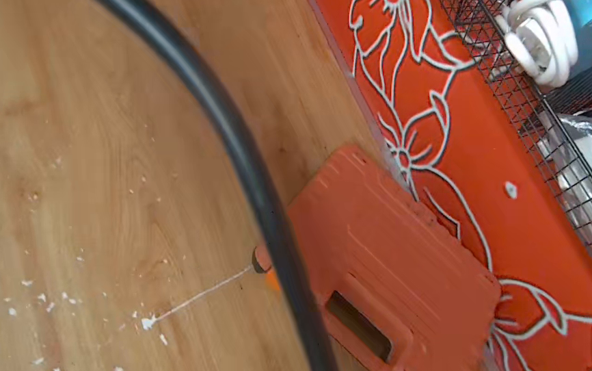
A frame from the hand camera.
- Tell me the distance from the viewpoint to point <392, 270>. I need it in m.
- 0.513 m.
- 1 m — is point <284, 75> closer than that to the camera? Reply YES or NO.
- YES.
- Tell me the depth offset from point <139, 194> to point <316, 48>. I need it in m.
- 0.206 m.
